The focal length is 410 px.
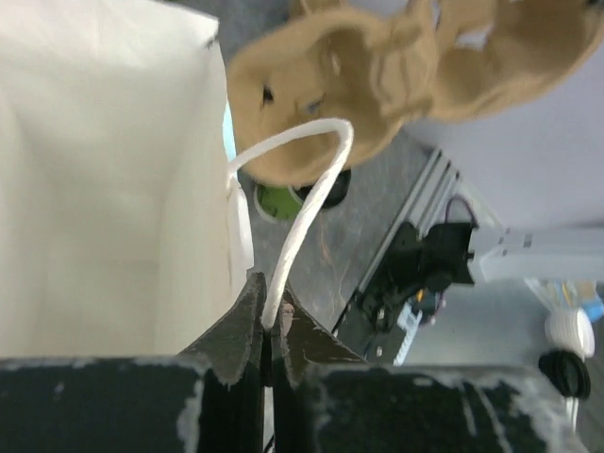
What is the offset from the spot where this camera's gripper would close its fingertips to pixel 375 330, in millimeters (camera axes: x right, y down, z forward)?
(121, 137, 471)

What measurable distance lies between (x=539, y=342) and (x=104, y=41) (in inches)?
37.46

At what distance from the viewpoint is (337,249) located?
623 millimetres

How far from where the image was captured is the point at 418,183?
78.1cm

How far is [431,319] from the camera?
0.69 m

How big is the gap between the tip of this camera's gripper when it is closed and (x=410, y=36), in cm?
14.9

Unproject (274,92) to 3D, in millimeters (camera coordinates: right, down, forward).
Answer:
(-18, -84, 253)

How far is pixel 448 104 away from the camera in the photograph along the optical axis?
0.25 metres

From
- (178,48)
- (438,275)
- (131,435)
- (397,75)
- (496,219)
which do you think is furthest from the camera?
(496,219)

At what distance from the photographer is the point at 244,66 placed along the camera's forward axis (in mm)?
217

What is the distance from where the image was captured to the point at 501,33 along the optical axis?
24.9cm

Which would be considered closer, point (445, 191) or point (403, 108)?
point (403, 108)

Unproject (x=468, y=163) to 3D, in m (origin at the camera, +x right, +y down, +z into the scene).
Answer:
(0.332, -0.126, 0.843)

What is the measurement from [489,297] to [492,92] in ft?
2.14

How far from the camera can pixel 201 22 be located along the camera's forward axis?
196mm

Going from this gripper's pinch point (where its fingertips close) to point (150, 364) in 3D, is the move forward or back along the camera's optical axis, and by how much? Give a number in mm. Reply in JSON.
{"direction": "back", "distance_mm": 116}

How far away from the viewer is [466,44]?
0.835 ft

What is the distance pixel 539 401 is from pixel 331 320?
22.16 inches

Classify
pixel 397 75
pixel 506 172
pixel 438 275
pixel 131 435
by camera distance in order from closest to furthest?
pixel 131 435 < pixel 397 75 < pixel 438 275 < pixel 506 172

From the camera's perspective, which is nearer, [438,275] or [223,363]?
[223,363]

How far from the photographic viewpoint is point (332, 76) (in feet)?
0.83

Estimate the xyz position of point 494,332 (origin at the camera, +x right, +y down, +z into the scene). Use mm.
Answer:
(359, 200, 789)

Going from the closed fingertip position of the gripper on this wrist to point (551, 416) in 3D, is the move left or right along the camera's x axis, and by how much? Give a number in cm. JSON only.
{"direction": "right", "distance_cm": 3.1}

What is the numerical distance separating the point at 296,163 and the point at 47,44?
155 millimetres

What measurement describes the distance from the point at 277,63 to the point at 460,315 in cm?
64.4

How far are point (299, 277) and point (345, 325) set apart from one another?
3.98 inches

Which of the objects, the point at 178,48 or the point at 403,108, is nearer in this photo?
the point at 178,48
